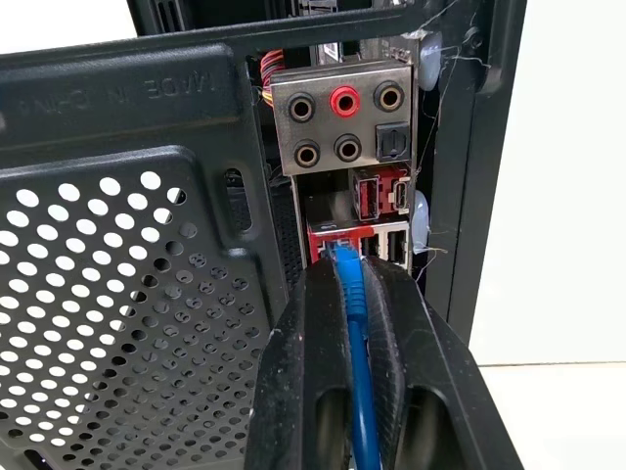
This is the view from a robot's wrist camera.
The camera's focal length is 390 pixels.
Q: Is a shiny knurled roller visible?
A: No
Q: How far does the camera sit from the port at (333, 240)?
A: 122 millimeters
